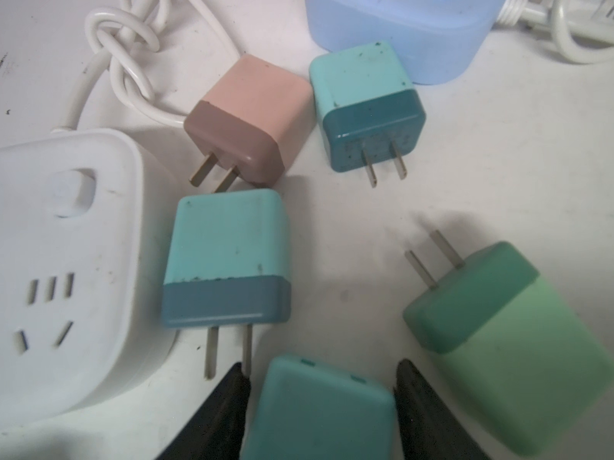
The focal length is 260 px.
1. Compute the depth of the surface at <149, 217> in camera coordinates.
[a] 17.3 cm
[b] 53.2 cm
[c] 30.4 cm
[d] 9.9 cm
d
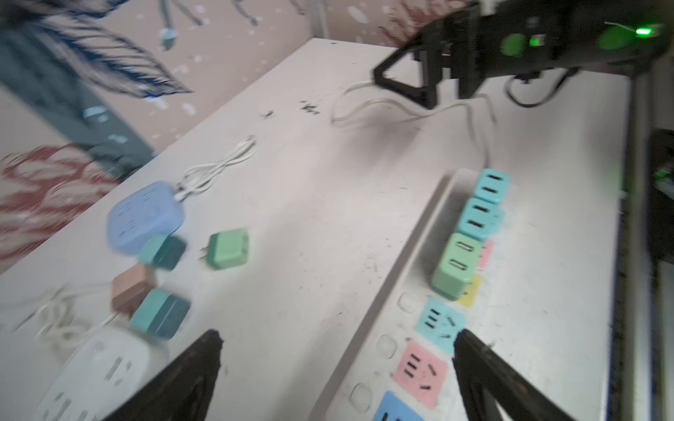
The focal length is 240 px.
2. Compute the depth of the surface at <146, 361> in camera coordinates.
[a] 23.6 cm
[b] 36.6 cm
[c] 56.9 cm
a
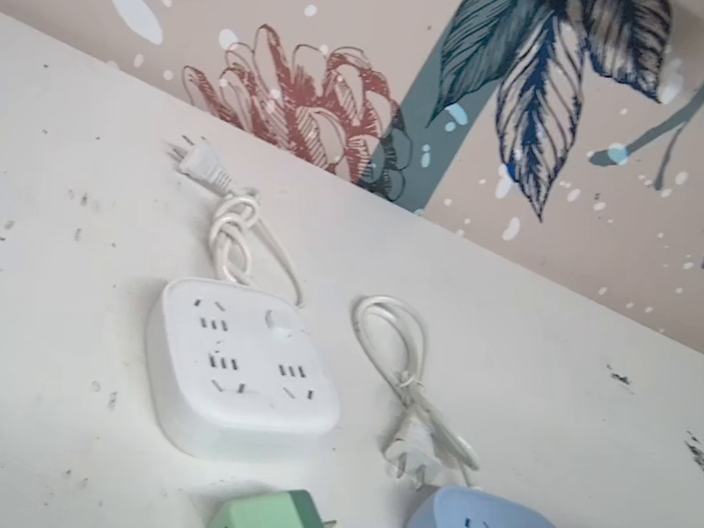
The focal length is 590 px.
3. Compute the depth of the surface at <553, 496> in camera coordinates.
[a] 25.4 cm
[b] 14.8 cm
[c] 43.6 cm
c
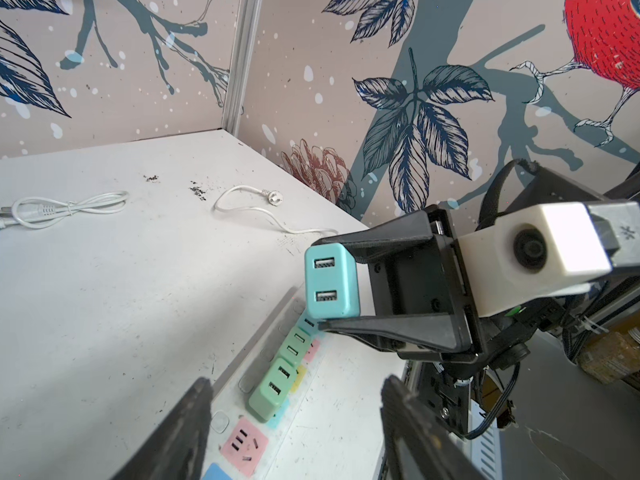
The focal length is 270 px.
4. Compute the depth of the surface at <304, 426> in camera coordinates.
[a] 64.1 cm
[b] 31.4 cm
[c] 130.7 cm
b
